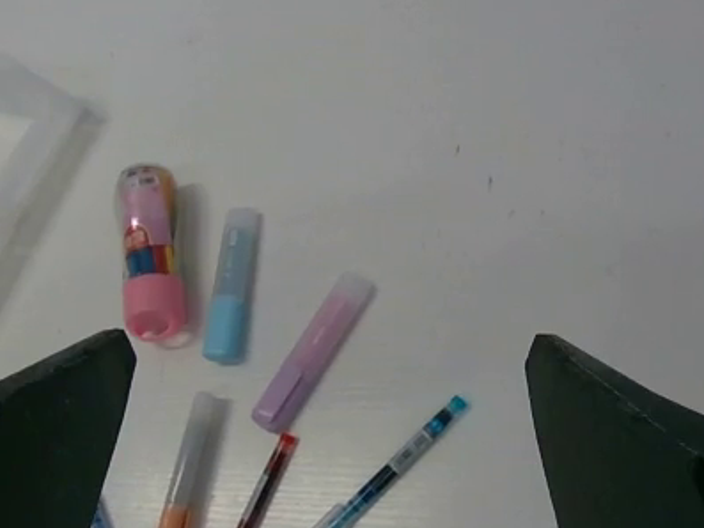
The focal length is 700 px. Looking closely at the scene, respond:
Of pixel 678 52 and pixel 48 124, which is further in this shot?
pixel 48 124

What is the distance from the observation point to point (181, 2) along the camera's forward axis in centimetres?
64.1

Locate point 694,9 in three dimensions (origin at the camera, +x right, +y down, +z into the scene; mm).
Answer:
(245, -182, 493)

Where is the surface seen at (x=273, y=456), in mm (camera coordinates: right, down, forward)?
(-50, 122, 443)

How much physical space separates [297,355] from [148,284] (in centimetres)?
11.6

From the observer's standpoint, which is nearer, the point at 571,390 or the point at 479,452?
the point at 571,390

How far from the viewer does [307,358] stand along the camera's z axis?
466 millimetres

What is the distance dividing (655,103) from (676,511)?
1.471 ft

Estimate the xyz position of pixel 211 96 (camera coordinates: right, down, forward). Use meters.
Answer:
(-0.118, -0.141, 0.584)

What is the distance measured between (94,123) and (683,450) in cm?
60.6

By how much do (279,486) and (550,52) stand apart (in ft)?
1.184

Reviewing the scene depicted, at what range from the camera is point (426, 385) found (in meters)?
0.438

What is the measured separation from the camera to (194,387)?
0.482 m

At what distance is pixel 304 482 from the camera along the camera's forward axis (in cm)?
43.5

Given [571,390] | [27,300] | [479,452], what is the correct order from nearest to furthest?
1. [571,390]
2. [479,452]
3. [27,300]

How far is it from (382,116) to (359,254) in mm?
115

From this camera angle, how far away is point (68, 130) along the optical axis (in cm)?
58.2

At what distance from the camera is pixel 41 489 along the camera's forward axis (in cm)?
11.0

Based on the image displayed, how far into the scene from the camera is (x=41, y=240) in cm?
57.1

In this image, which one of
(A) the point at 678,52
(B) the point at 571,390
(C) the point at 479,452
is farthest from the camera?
(A) the point at 678,52

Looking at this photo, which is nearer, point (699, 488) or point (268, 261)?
point (699, 488)

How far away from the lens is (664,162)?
45.4cm

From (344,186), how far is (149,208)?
0.144 meters
